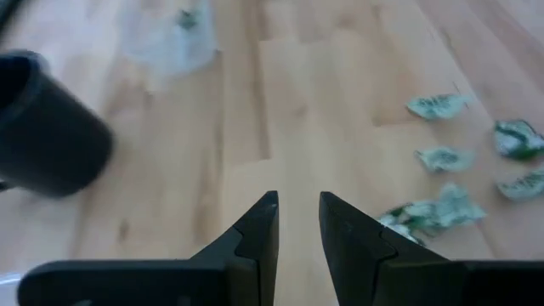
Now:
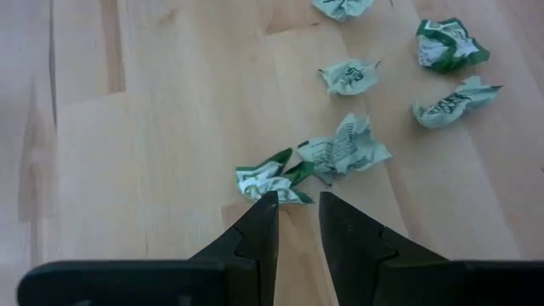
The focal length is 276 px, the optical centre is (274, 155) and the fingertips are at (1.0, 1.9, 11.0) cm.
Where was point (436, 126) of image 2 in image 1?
[519, 198]
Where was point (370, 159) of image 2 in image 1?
[470, 216]
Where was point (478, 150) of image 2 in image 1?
out of view
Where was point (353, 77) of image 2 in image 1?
[448, 159]
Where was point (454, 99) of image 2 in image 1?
[533, 179]
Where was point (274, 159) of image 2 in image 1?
[390, 213]
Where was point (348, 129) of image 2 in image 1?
[450, 193]
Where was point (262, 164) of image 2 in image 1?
[382, 216]
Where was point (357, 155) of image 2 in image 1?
[459, 213]
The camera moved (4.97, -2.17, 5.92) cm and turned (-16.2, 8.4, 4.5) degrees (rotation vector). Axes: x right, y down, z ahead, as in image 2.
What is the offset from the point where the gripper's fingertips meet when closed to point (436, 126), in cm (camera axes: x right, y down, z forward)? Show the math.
Same point in image 1: (519, 198)
Lens distortion: small, but the parallax is too slight for a reliable depth
Estimated depth ≈ 13.0 cm
Right of the camera = (x - centre x) * depth / focal length = (436 - 274) * 13.0 / 276 = 7.6 cm
Down from the camera = (y - centre y) * depth / focal length = (126 - 155) * 13.0 / 276 = -1.4 cm
From the fingertips = (right, down, depth) - fingertips = (7.6, -1.4, 13.0) - (1.0, 1.9, 11.0) = (6.6, -3.3, 2.0) cm
If I closed now, would that point be between the fingertips? no
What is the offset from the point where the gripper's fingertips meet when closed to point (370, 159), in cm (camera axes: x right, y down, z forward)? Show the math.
Same point in image 1: (470, 216)
Lens distortion: small
Without the rotation = (470, 216) rotated by (16.2, -8.4, -4.5) degrees = (413, 123)
Parallax in x = 413 - 370 = 43 px
Pixels from centre = 413 - 274 = 139 px
Depth = (focal length * move right - pixels from centre * move ahead) / parallax = (276 * 4.97 - 139 * 5.92) / 43 = (1371.72 - 822.88) / 43 = 548.84 / 43 = 12.8 cm
Right of the camera = (x - centre x) * depth / focal length = (370 - 274) * 12.8 / 276 = 4.5 cm
Down from the camera = (y - centre y) * depth / focal length = (159 - 155) * 12.8 / 276 = 0.2 cm
From the fingertips = (right, down, depth) - fingertips = (4.5, 0.2, 12.8) - (1.0, 1.9, 11.0) = (3.5, -1.7, 1.8) cm
If I closed now, would that point be between the fingertips? no
